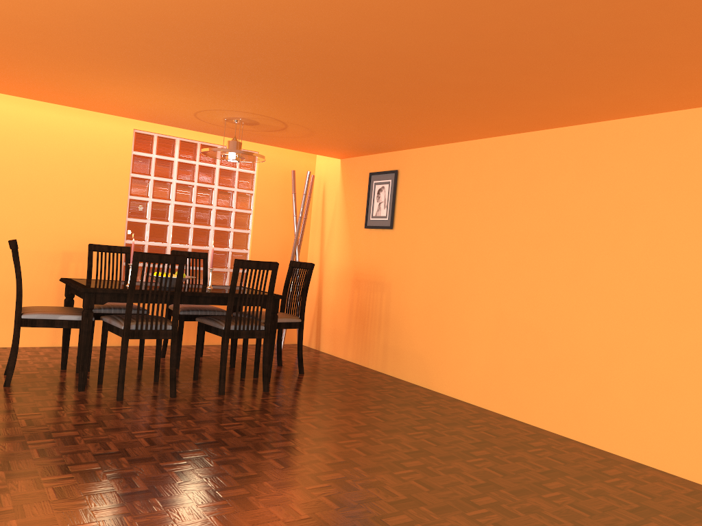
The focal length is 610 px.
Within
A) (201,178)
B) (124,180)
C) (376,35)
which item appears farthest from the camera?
(201,178)

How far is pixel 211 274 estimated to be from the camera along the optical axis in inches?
160

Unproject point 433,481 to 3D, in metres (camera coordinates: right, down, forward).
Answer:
(0.33, 0.89, 2.46)

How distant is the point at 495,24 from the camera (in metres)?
2.07

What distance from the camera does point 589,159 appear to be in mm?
3300

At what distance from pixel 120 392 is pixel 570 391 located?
242 cm

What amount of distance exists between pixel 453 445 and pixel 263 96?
2099 millimetres

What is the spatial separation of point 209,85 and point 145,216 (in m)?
1.95

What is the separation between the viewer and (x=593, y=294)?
323cm

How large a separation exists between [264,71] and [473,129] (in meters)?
1.44

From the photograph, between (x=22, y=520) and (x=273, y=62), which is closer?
(x=22, y=520)

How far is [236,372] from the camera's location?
4.20 m

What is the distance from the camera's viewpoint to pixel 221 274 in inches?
208

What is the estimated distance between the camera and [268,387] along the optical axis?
373 cm

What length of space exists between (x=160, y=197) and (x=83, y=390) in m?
2.01

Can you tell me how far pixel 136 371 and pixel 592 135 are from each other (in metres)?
3.12

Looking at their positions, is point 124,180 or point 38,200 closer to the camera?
point 38,200

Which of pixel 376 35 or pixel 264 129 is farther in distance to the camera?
pixel 264 129

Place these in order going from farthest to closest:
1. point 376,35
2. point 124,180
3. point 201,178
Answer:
point 201,178
point 124,180
point 376,35

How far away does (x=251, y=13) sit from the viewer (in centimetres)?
217

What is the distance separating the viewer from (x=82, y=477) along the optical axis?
2.20 meters

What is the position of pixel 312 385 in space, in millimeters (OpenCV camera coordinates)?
(-256, 810, 4024)

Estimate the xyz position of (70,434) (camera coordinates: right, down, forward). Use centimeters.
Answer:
(-121, 75, 264)
